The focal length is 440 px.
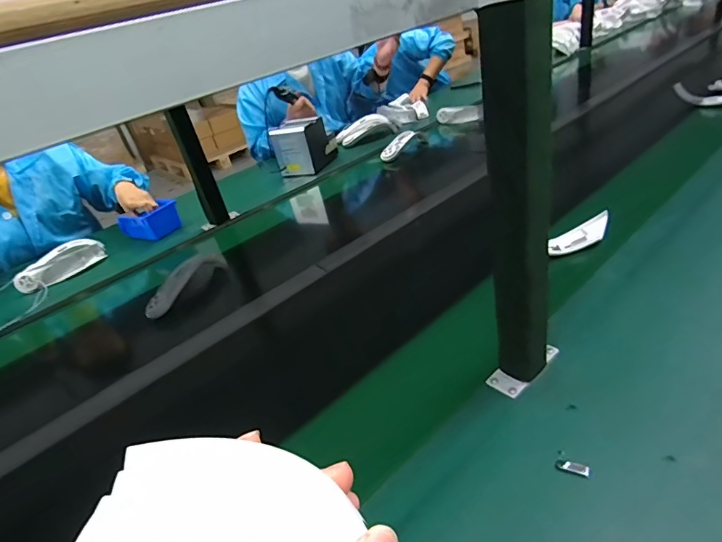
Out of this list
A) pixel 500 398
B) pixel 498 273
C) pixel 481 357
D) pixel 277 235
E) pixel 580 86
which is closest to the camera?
pixel 498 273

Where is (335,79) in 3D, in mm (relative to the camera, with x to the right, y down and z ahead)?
(-100, -743, 1705)

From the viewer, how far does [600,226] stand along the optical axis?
77.1 cm

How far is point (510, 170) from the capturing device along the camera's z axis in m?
0.402

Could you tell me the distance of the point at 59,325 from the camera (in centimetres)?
152.7

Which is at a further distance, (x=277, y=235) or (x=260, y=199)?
(x=277, y=235)

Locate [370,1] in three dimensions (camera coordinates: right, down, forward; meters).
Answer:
(0.006, -0.173, 0.282)

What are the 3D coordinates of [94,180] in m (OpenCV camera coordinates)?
(-0.821, -0.279, 1.356)

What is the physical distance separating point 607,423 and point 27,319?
115.5cm

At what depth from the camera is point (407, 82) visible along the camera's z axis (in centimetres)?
213.6

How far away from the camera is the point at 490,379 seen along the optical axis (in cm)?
54.6

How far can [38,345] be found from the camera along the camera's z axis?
4.077ft

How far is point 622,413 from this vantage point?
476 mm

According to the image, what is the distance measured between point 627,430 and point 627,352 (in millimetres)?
134

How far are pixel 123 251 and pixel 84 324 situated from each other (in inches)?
18.58

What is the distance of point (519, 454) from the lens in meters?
0.455

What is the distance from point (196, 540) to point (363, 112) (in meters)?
2.186

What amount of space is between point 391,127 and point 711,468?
1.376 meters

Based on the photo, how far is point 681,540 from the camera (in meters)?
0.371

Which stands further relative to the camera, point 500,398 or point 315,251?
point 315,251

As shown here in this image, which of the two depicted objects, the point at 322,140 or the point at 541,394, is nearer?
the point at 541,394

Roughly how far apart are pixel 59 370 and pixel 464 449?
4.503 feet

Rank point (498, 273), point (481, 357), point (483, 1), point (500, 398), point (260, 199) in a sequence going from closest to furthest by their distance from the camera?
1. point (483, 1)
2. point (498, 273)
3. point (500, 398)
4. point (481, 357)
5. point (260, 199)
